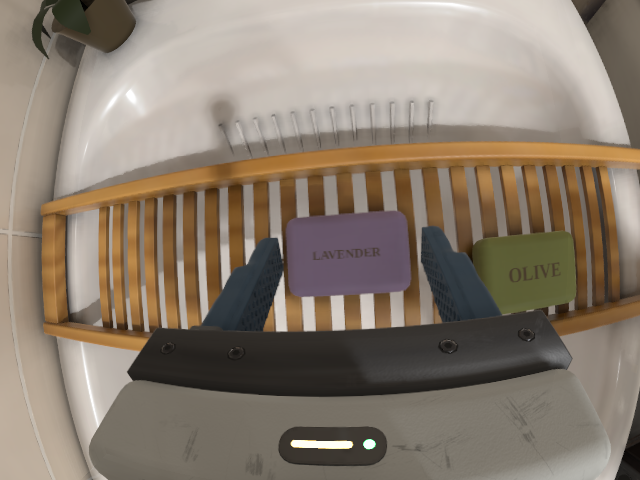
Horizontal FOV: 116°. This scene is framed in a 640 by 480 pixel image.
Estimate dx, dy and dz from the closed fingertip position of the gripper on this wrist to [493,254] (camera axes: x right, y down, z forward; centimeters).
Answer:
(9.8, 0.5, 2.3)

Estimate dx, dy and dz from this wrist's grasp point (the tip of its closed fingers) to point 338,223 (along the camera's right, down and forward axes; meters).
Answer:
(-0.004, -0.015, 0.040)

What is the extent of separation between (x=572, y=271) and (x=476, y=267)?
77 millimetres

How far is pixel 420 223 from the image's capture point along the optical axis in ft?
1.607

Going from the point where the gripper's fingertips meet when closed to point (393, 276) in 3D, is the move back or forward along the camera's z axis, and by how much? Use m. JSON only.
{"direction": "forward", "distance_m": 0.032}

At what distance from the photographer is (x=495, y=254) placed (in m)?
0.186

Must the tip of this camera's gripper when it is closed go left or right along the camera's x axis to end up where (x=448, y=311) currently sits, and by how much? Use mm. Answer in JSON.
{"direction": "right", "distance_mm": 30}

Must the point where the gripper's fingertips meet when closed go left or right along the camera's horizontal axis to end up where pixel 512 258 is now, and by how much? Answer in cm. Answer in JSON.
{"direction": "right", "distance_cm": 11.2}

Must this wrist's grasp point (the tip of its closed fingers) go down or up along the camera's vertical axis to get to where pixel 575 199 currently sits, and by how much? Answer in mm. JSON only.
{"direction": "up", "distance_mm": 38}

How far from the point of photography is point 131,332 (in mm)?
245

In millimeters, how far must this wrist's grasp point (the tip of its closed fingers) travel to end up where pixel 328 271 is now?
42

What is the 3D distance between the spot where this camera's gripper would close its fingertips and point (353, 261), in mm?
38

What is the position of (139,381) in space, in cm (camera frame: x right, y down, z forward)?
(-4.5, 3.5, 6.4)

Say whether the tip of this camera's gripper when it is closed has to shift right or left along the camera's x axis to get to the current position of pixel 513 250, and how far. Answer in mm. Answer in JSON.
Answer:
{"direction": "right", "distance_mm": 113}

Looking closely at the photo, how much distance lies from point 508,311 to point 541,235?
0.058m

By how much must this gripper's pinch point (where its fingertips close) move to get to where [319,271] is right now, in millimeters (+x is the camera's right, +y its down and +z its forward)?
(-16, 16, 39)

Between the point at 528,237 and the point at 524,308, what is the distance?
0.049 metres

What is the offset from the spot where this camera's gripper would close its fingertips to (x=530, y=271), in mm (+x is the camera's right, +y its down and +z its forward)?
(127, 17, 18)

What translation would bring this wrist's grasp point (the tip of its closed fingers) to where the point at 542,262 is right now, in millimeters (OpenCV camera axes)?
(137, 11, 17)

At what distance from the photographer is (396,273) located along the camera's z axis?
7.67 inches
